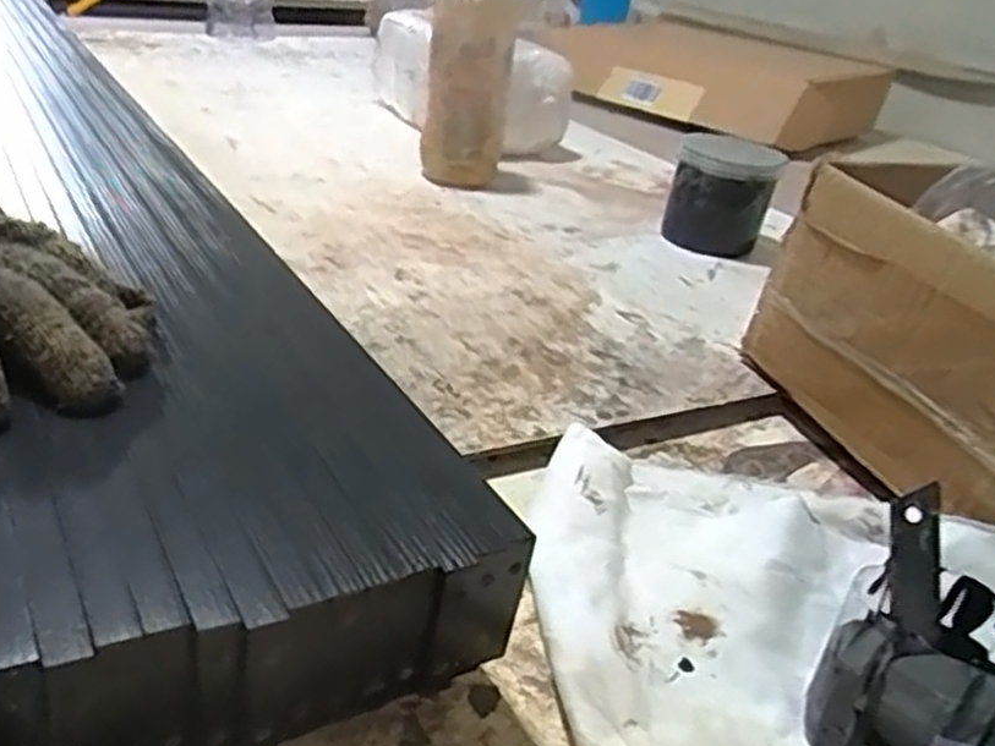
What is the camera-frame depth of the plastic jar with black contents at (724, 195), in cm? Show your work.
Edge pixels: (738, 137), (708, 257)
Physical span parallel to the image plane ≈ 9.7 cm
Span in pixels = √((738 − 708)² + (257 − 137)²) = 124 px
Focal length ≈ 860 px
Distance from the camera = focal length × physical span ÷ span in pixels = 860 × 9.7 ÷ 124 = 67.3 cm
